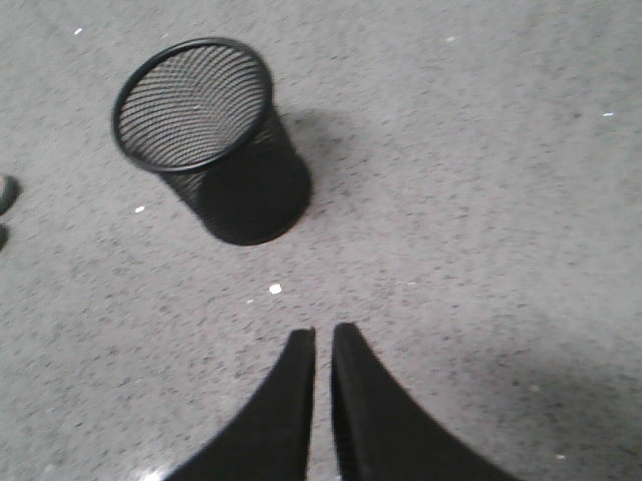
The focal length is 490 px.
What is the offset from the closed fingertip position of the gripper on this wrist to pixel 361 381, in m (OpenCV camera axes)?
(0.006, -0.005, -0.031)

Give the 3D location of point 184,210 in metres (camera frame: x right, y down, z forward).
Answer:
(-0.099, -0.013, 0.345)

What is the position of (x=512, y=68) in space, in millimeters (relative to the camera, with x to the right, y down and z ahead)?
(130, -112, 344)

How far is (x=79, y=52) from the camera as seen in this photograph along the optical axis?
450mm

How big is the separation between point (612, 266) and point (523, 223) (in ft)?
0.17

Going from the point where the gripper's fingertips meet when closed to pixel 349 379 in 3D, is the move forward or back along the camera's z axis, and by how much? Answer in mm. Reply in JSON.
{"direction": "back", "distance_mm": 29}

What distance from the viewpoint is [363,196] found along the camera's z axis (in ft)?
1.05

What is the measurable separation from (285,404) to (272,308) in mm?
220

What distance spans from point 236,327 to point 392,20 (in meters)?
0.27

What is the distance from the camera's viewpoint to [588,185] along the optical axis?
294 mm

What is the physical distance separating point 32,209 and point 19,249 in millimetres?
33

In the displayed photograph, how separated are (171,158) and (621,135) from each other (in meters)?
0.28

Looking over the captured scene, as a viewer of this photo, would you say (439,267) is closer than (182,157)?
Yes

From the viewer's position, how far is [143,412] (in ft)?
0.93

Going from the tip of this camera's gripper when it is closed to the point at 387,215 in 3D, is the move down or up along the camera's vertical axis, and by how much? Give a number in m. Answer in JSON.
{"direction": "up", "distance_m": 0.041}

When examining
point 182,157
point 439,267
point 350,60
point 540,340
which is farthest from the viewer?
point 350,60

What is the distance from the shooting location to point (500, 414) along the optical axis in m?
0.25

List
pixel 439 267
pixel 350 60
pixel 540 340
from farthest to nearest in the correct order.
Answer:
pixel 350 60
pixel 439 267
pixel 540 340

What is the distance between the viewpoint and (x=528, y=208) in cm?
29.5

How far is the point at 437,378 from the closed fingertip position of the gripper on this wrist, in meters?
0.16

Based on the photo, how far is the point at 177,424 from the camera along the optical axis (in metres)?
0.28

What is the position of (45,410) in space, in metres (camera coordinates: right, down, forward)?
(-0.167, 0.108, 0.297)

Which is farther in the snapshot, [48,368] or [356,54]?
[356,54]

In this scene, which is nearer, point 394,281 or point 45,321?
point 394,281

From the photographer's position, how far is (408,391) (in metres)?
0.26

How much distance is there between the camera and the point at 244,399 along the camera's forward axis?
27.6 centimetres

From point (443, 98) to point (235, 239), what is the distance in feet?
0.57
